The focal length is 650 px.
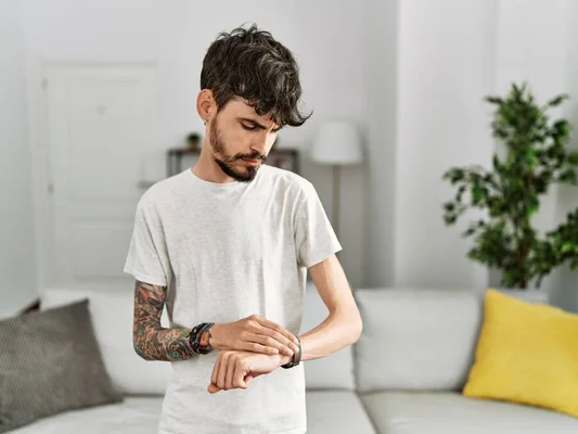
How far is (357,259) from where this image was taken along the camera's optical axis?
5542 mm

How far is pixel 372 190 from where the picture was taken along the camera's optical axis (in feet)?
16.2

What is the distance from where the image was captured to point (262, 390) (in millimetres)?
1118

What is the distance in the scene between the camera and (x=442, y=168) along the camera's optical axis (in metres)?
3.81

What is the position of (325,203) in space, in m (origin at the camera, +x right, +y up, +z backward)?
(0.32, 0.12, -5.53)

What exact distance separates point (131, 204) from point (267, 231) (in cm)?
471

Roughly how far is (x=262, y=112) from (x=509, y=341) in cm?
196

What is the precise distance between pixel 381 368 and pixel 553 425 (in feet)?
2.24

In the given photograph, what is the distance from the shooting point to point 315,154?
5.08 meters

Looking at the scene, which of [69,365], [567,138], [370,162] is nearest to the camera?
[69,365]

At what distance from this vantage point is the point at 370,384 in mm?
2701

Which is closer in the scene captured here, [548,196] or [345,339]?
[345,339]

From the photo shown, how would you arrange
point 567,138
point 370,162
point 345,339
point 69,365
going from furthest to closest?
point 370,162, point 567,138, point 69,365, point 345,339

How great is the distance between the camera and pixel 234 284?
43.2 inches

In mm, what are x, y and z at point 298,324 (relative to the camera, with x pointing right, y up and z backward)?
(17, -193, -1154)

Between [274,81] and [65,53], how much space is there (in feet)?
16.3

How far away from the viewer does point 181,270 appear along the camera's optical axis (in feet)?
3.69

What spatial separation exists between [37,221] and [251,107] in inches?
201

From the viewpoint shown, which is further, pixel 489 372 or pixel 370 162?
pixel 370 162

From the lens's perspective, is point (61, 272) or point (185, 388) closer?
point (185, 388)

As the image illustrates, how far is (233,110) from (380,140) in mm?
3658

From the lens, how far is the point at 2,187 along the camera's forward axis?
15.9 ft

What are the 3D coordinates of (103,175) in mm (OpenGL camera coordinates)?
(-1609, 362, -5591)
